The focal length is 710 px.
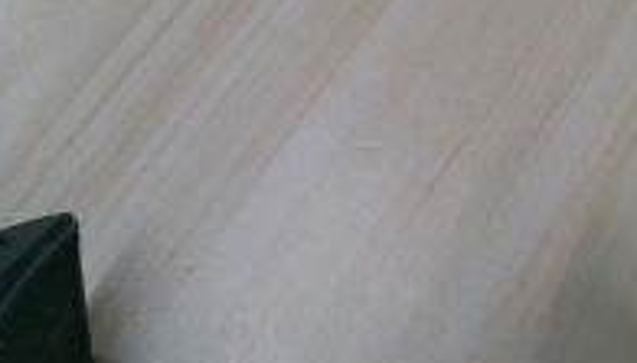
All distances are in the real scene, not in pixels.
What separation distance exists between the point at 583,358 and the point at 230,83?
2.89 inches

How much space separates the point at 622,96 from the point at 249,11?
6.9 cm

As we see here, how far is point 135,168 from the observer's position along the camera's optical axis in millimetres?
118

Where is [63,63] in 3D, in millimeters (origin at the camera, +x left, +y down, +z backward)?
(46, -21, -129)

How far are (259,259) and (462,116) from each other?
0.043 m

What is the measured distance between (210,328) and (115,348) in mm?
14

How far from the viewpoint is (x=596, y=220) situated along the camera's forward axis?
0.372ft

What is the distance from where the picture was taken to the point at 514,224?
0.371ft

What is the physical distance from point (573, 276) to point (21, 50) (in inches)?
4.08

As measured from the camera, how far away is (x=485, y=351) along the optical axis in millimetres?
103

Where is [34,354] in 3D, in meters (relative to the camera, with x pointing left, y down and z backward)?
(0.030, 0.018, -0.075)

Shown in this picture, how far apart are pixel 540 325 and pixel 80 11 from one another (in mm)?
99

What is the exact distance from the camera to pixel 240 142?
0.121m

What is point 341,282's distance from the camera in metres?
0.108

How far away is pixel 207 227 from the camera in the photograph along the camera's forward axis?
0.113m

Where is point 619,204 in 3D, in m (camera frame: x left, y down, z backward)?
(-0.049, 0.004, -0.115)

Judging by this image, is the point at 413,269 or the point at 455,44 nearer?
the point at 413,269

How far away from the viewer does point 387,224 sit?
113 millimetres

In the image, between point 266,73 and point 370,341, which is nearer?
point 370,341

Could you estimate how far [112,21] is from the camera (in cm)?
13.4
